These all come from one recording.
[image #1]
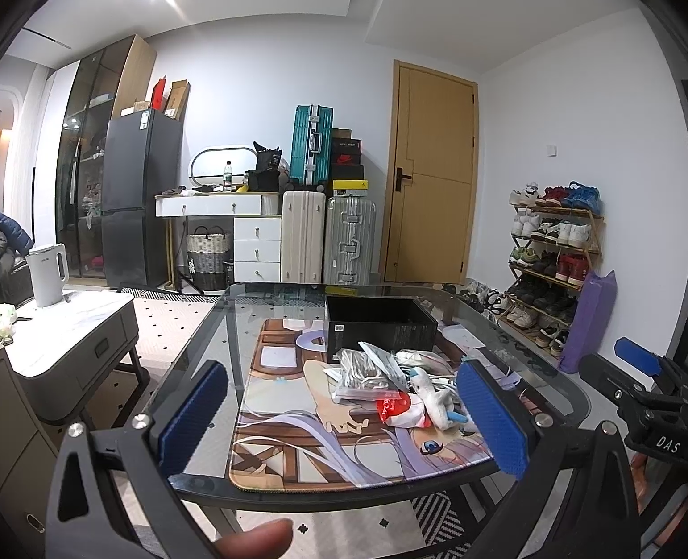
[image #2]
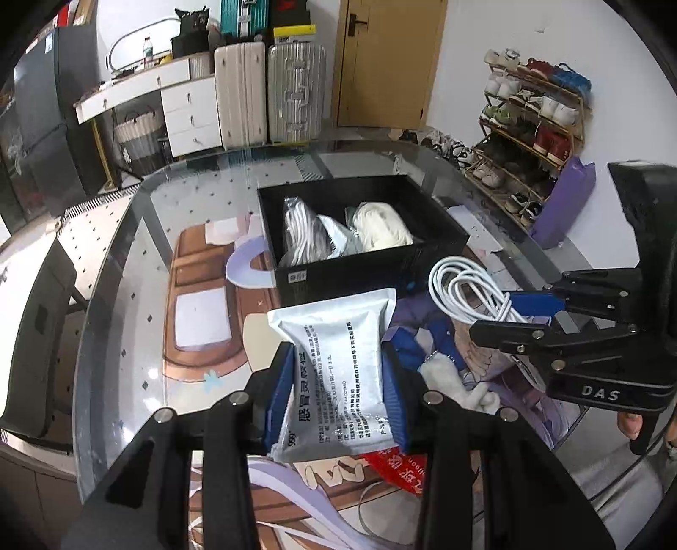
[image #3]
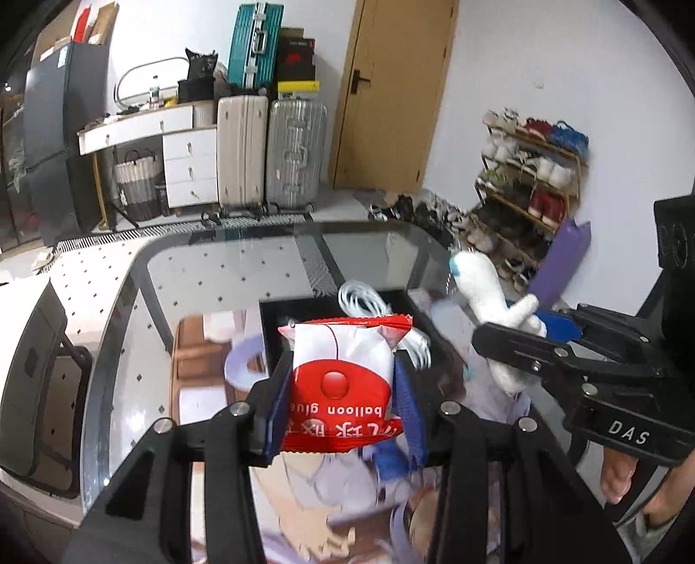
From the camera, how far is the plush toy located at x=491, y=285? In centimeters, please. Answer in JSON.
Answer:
{"estimate_cm": 13}
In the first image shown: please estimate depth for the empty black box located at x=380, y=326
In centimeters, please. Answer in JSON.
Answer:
{"estimate_cm": 40}
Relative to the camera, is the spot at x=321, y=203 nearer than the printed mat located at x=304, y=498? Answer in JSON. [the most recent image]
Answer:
{"estimate": false}
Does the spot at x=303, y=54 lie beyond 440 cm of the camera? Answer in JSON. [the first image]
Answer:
{"estimate": false}
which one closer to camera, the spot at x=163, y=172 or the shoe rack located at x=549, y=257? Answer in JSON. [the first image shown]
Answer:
{"estimate": "shoe rack located at x=549, y=257"}
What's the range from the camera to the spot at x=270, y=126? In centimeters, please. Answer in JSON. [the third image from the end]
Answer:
{"estimate_cm": 202}
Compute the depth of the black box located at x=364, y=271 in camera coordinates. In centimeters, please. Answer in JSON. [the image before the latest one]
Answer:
{"estimate_cm": 20}
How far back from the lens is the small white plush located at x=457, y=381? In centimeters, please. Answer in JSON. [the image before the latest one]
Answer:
{"estimate_cm": 17}
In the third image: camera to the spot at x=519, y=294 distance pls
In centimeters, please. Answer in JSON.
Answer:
{"estimate_cm": 131}
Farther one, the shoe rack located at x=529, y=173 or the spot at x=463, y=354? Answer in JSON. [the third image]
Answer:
{"estimate": "shoe rack located at x=529, y=173"}
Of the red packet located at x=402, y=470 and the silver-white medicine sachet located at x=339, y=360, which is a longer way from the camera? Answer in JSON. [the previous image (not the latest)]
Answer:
{"estimate": "red packet"}
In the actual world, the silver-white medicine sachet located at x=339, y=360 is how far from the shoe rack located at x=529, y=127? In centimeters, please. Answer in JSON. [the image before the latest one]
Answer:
{"estimate_cm": 168}
